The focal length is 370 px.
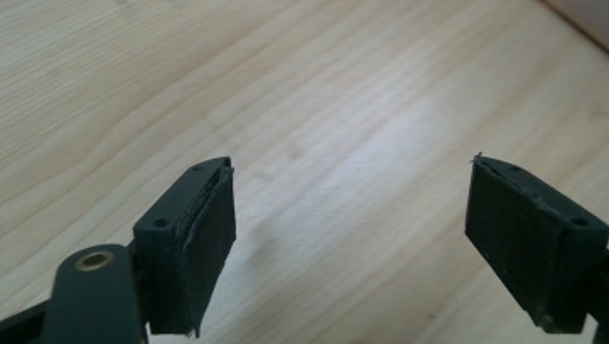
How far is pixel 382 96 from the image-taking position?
0.164 metres

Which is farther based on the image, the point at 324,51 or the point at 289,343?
the point at 324,51

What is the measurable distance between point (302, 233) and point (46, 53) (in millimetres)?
147

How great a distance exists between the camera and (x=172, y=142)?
15.9 cm

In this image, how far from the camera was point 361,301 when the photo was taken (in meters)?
0.138

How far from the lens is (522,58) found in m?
0.170

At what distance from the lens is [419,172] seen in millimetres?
153

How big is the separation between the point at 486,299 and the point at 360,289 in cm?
4.8

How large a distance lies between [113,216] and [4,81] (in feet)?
0.285

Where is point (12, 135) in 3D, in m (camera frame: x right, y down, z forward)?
(-0.127, -0.016, 0.161)

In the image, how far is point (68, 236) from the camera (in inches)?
5.77

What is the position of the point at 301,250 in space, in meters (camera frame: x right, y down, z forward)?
(-0.001, 0.030, 0.144)

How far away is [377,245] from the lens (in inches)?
5.68

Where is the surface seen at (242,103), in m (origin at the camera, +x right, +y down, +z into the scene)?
(-0.028, -0.031, 0.164)

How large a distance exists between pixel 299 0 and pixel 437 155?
102 millimetres

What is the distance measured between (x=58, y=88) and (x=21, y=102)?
1.7 centimetres

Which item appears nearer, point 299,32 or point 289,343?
point 289,343

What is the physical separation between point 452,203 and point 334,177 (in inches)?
1.95

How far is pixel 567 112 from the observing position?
16.2cm

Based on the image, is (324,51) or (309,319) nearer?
(309,319)

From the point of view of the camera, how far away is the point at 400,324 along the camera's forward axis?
13.5cm
